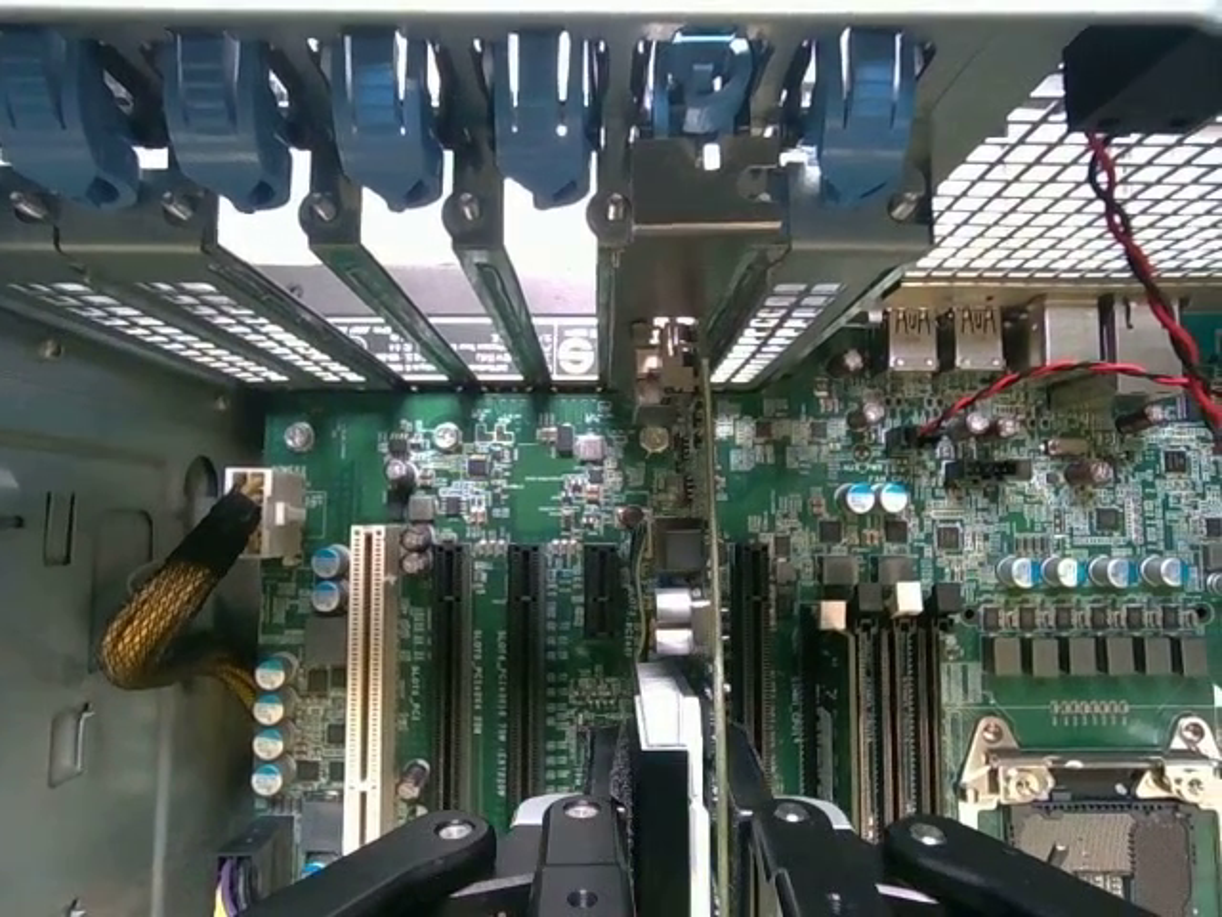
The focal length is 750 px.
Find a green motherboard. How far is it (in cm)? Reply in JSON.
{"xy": [1037, 660], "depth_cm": 20.4}
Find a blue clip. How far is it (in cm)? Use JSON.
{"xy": [65, 138], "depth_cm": 9.2}
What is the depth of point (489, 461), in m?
0.212
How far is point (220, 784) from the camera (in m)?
0.199
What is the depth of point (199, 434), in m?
0.194
